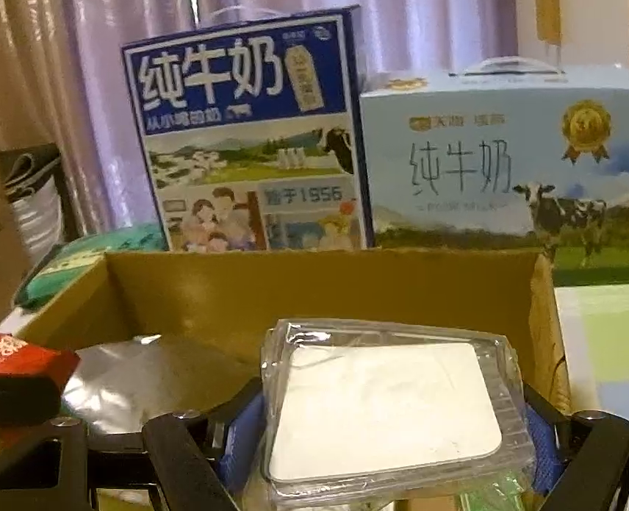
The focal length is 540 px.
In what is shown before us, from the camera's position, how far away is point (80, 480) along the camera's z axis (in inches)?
2.75

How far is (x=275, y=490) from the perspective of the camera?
0.344 ft

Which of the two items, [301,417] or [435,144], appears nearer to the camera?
[301,417]

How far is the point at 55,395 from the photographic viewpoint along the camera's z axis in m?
0.185

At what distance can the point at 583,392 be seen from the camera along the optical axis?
1.234 ft

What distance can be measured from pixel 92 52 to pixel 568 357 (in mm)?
1525

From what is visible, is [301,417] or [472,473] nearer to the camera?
[472,473]

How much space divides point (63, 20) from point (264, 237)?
130.8 centimetres

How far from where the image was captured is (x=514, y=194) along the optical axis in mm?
476

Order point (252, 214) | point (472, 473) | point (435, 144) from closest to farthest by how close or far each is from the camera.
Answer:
point (472, 473) → point (435, 144) → point (252, 214)

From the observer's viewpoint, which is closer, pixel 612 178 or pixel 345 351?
pixel 345 351

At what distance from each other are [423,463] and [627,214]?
450mm

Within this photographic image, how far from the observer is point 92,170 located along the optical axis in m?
1.601

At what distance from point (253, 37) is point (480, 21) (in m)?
0.983

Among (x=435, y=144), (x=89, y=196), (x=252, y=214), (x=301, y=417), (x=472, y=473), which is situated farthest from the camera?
(x=89, y=196)

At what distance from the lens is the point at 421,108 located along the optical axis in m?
0.461

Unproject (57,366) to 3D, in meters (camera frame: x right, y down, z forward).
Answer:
(-0.099, 0.042, 0.193)

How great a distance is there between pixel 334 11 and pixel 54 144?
141.3 centimetres

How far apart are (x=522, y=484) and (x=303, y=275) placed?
0.285m

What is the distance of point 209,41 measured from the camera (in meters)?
0.471

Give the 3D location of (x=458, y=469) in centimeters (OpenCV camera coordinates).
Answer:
(2.8, 4.3, 10.1)

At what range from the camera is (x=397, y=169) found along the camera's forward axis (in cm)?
49.1

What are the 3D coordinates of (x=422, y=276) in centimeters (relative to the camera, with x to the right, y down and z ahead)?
(7.0, 1.4, 35.0)
